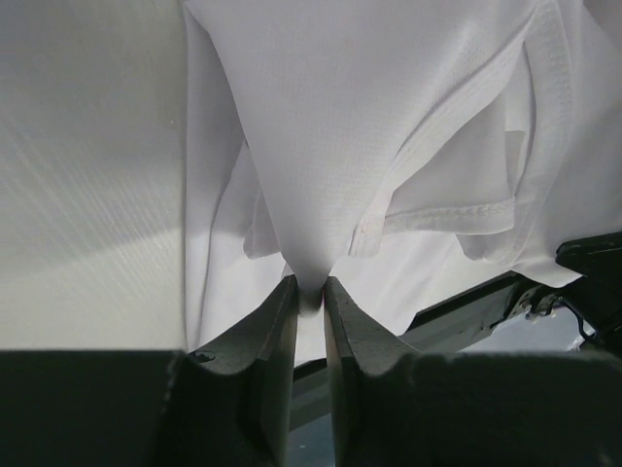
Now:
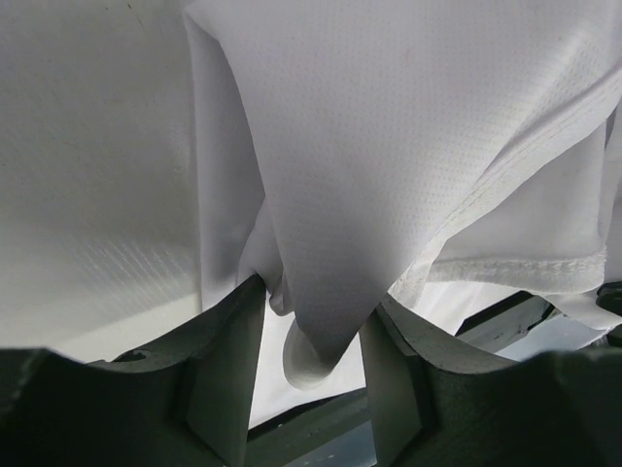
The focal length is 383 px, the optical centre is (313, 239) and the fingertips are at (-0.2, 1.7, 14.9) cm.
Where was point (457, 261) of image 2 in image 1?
[403, 214]
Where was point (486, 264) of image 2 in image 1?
[424, 214]
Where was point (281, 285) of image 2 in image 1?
[247, 232]
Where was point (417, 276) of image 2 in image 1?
[374, 225]
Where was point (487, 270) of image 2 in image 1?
[425, 220]
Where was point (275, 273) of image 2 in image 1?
[246, 224]
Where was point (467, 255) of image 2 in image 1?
[410, 208]
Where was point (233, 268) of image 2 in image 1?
[211, 219]
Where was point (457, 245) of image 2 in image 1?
[401, 200]
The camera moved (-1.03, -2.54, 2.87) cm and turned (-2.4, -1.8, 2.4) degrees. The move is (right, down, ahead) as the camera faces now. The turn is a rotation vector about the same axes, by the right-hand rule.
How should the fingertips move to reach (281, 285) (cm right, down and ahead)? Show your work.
Same point in image 1: (247, 232)
Lens distortion: small
With the camera's turn undone = (247, 232) rotated by (2.4, 1.8, -2.4) degrees = (259, 219)
Disparity in y = 219 - 285 = -66 px
Pixels from centre = 219 - 239 = -20 px
Depth = (focal length * move down - pixels from centre * move ahead) / disparity = (383 * (-2.54) - (-20) * 2.87) / (-66) = (-972.82 - (-57.4)) / (-66) = -915.42 / (-66) = 13.9 cm
Right of the camera = (x - centre x) * depth / focal length = (281 - 313) * 13.9 / 383 = -1.2 cm
Down from the camera = (y - centre y) * depth / focal length = (285 - 239) * 13.9 / 383 = 1.7 cm
Offset = (right, down, depth) - fingertips = (-1.2, 1.7, 13.9) - (-0.2, 1.7, 14.9) = (-1.0, 0.0, -1.0) cm
Between the fingers? yes
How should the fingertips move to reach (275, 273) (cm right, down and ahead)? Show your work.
Same point in image 1: (246, 224)
Lens distortion: small
With the camera's turn undone = (246, 224) rotated by (2.4, 1.8, -2.4) degrees = (257, 211)
Disparity in y = 211 - 273 = -62 px
Pixels from centre = 211 - 239 = -28 px
Depth = (focal length * move down - pixels from centre * move ahead) / disparity = (383 * (-2.54) - (-28) * 2.87) / (-62) = (-972.82 - (-80.36)) / (-62) = -892.46 / (-62) = 14.4 cm
Right of the camera = (x - centre x) * depth / focal length = (275 - 313) * 14.4 / 383 = -1.4 cm
Down from the camera = (y - centre y) * depth / focal length = (273 - 239) * 14.4 / 383 = 1.3 cm
Offset = (right, down, depth) - fingertips = (-1.4, 1.3, 14.4) - (-0.2, 1.7, 14.9) = (-1.2, -0.4, -0.5) cm
Between the fingers? yes
